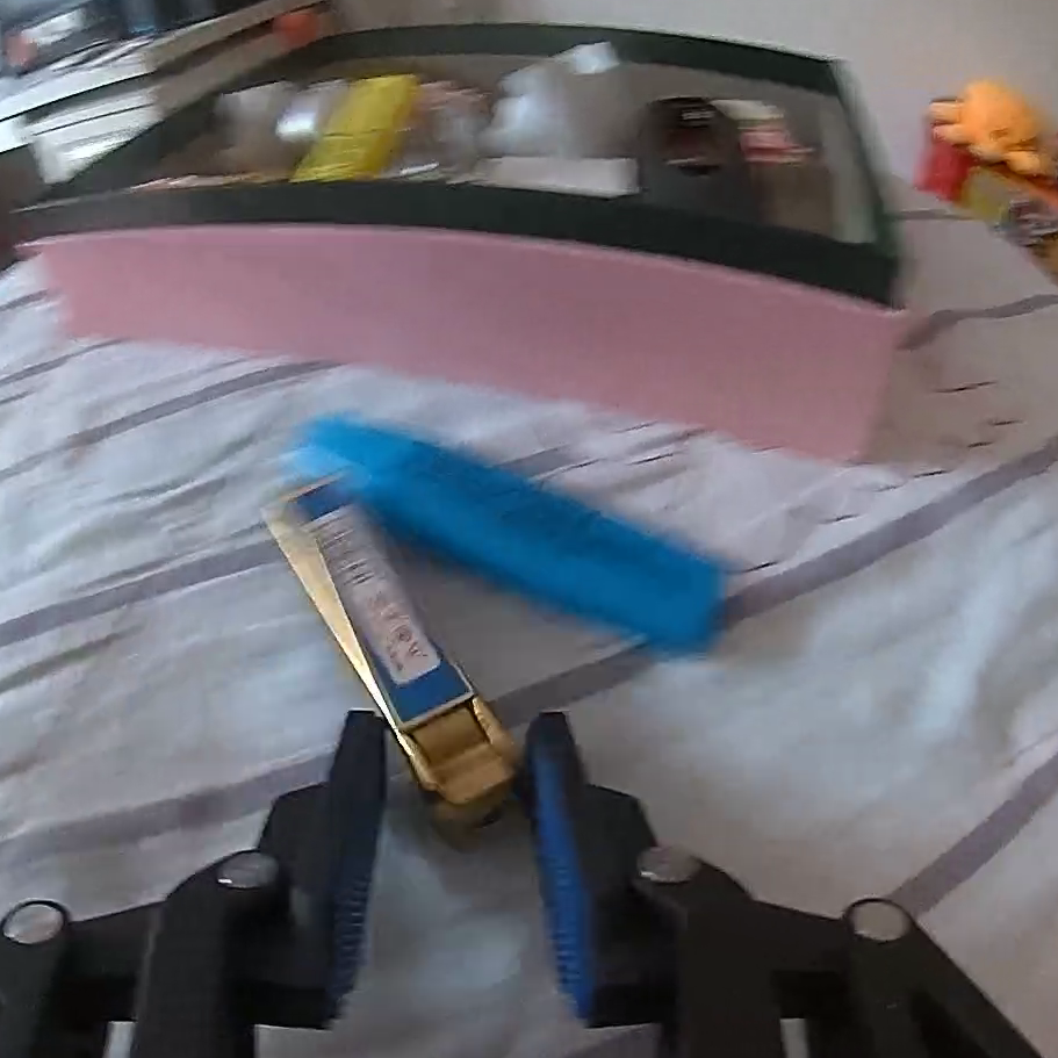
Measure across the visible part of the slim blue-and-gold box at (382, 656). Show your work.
Real size ≈ 1.4 cm
Edges: (355, 674), (427, 629)
Apparent size = sqrt((427 - 355)^2 + (674 - 629)^2) = 85 px
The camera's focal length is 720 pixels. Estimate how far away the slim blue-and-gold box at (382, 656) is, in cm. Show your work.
Distance from the camera = focal length * real size / apparent size = 720 * 1.4 / 85 = 11.9 cm
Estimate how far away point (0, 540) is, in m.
0.17
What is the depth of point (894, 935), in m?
0.06
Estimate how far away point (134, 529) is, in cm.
17.1
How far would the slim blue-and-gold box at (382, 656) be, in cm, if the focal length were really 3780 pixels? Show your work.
Distance from the camera = focal length * real size / apparent size = 3780 * 1.4 / 85 = 62.3 cm
